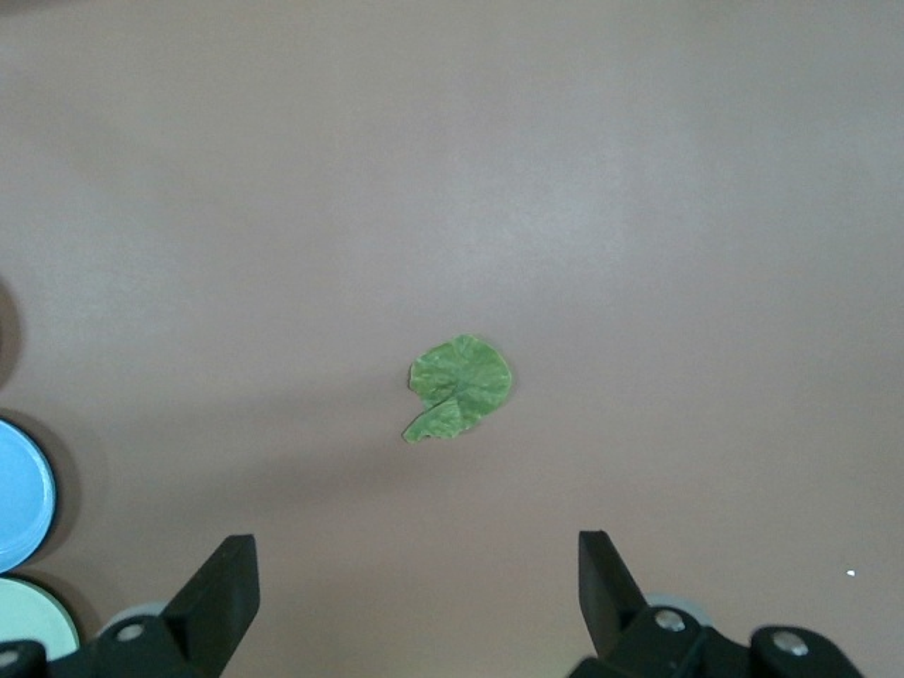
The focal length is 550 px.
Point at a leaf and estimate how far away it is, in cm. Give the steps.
Location: (459, 380)
Edge pixels: (427, 353), (471, 427)
Span in pixels = sqrt((471 - 427)**2 + (427 - 353)**2) = 86 px
True span ~ 10.2 cm
Depth = focal length * true span / span in pixels = 550 * 10.2 / 86 = 65.2 cm
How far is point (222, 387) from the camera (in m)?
0.64
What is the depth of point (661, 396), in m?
0.64
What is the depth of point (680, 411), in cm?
64.5
